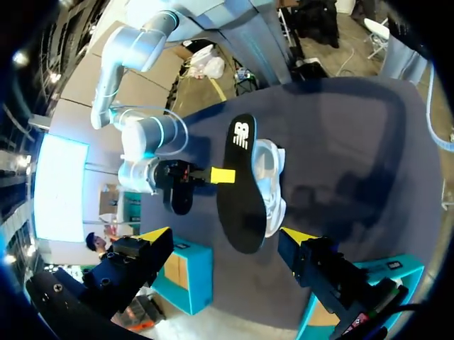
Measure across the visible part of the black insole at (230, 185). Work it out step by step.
Physical size ≈ 7.0 cm
Endpoints: (217, 187), (256, 182)
Apparent size = √((256 - 217)² + (187 - 182)²) = 39 px
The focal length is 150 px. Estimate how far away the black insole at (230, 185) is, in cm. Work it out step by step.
Distance = focal length × physical size / apparent size = 150 × 7.0 / 39 = 26.9 cm
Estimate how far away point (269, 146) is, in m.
0.38
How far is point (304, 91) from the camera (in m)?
0.43
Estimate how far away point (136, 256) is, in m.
0.06
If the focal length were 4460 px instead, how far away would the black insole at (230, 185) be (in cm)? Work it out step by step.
Distance = focal length × physical size / apparent size = 4460 × 7.0 / 39 = 800.5 cm
